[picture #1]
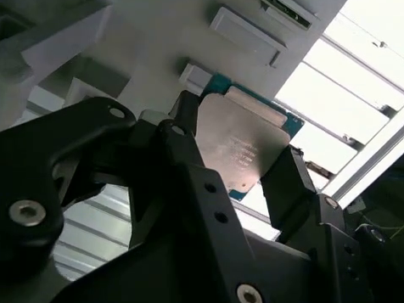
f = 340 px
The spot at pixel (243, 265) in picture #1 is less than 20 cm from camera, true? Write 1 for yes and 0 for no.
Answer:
1
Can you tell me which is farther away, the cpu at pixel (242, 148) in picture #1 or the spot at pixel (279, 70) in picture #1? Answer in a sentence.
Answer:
Of the pair the cpu at pixel (242, 148) in picture #1 and the spot at pixel (279, 70) in picture #1, the one farther out is the spot at pixel (279, 70) in picture #1.
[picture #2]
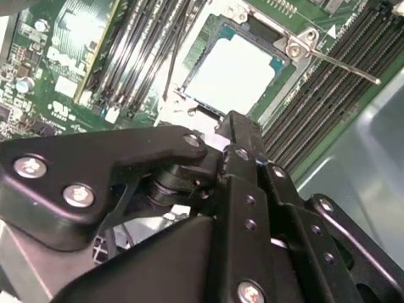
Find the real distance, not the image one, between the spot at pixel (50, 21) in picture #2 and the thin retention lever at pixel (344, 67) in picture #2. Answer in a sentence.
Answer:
The spot at pixel (50, 21) in picture #2 and the thin retention lever at pixel (344, 67) in picture #2 sit about 19.4 cm from each other.
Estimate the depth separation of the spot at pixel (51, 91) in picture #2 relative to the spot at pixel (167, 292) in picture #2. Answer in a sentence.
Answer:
The additional distance from the camera to the spot at pixel (51, 91) in picture #2, beyond the spot at pixel (167, 292) in picture #2, is 18.0 cm.
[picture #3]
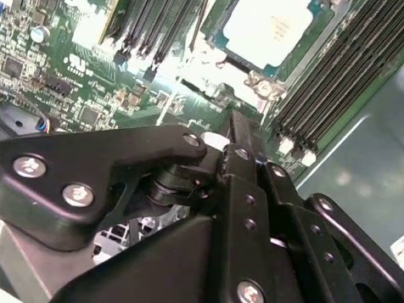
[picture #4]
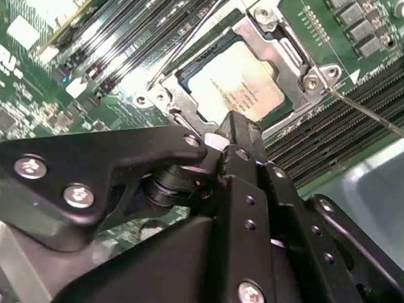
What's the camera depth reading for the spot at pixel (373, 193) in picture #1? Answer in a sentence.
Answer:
Seen from the camera, the spot at pixel (373, 193) in picture #1 lies at a depth of 129.7 cm.
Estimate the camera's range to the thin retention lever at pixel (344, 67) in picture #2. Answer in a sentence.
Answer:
The picture puts the thin retention lever at pixel (344, 67) in picture #2 at a depth of 21.8 cm.
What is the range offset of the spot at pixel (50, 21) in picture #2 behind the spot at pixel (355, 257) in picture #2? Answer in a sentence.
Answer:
The front-to-back separation from the spot at pixel (355, 257) in picture #2 back to the spot at pixel (50, 21) in picture #2 is 11.5 cm.
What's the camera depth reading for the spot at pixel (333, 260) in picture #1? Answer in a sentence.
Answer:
From the lens, the spot at pixel (333, 260) in picture #1 is about 8.3 cm away.
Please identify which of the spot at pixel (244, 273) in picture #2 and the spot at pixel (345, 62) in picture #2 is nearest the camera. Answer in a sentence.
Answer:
Of the two, the spot at pixel (244, 273) in picture #2 and the spot at pixel (345, 62) in picture #2, the one nearest the camera is the spot at pixel (244, 273) in picture #2.
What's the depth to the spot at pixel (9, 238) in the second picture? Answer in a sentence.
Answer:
Relative to the camera, the spot at pixel (9, 238) in the second picture sits at a depth of 6.8 cm.
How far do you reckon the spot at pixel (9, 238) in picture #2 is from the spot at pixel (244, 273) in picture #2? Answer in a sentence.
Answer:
The spot at pixel (9, 238) in picture #2 and the spot at pixel (244, 273) in picture #2 sit about 4.7 cm from each other.
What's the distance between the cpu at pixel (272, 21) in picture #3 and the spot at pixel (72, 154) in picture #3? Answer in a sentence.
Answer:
A straight line from the cpu at pixel (272, 21) in picture #3 to the spot at pixel (72, 154) in picture #3 would be 16.1 cm long.
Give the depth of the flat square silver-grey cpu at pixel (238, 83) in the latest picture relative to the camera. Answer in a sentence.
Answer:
The distance between the lens and the flat square silver-grey cpu at pixel (238, 83) in the latest picture is 18.4 cm.
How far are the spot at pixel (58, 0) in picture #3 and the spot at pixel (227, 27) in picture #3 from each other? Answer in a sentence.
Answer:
Taking depth into account, the spot at pixel (58, 0) in picture #3 and the spot at pixel (227, 27) in picture #3 are 10.7 cm apart.
